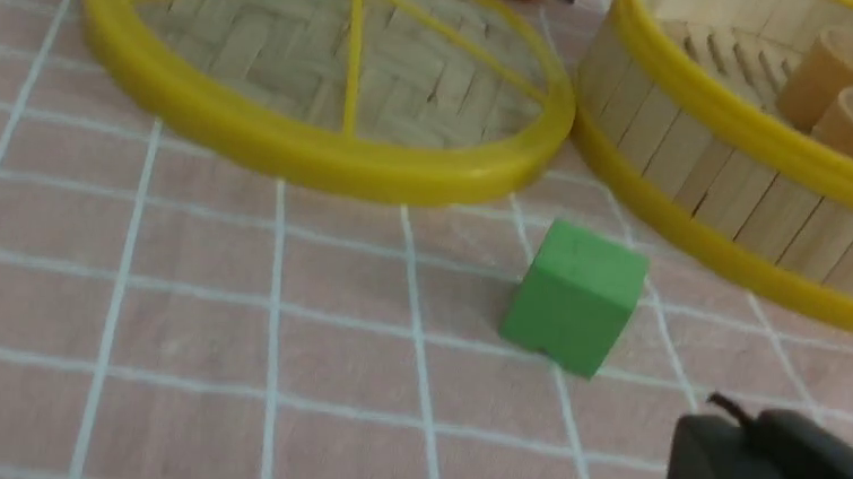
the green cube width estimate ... 0.04 m
